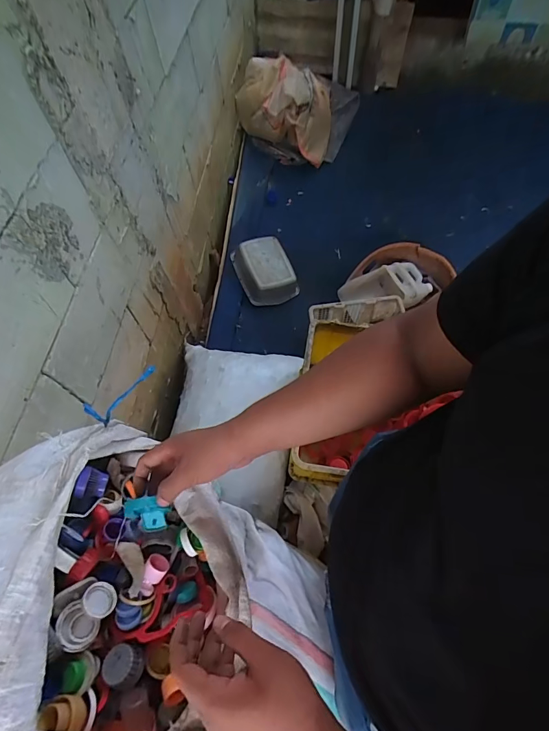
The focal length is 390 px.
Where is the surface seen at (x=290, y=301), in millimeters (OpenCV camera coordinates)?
(72, -289, 1787)

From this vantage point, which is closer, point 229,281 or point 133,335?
point 133,335

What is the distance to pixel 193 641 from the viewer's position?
389 millimetres

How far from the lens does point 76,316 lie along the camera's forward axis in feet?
2.794

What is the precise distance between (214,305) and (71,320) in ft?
3.298

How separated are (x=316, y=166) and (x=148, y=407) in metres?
1.689

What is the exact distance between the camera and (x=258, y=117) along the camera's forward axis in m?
2.172

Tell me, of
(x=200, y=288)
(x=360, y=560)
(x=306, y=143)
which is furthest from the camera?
(x=306, y=143)

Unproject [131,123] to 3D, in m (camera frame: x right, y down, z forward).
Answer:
(-0.385, -0.653, 1.064)

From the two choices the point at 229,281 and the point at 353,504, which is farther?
the point at 229,281

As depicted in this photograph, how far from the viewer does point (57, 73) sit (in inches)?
29.89

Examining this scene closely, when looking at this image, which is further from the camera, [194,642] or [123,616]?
[123,616]

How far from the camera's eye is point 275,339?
1.778 meters

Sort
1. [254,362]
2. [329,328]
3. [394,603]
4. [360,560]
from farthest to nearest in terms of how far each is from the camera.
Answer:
[254,362] → [329,328] → [360,560] → [394,603]

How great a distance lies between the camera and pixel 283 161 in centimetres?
222.4

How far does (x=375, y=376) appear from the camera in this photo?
1.476ft

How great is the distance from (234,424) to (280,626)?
0.590 meters

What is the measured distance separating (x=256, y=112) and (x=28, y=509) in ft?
7.543

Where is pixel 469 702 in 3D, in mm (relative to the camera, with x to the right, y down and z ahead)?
(119, 206, 241)

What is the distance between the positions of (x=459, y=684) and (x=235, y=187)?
2274 mm

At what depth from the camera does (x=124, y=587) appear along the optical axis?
509 millimetres

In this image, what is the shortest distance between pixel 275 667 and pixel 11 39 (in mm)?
960

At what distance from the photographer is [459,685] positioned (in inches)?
9.81
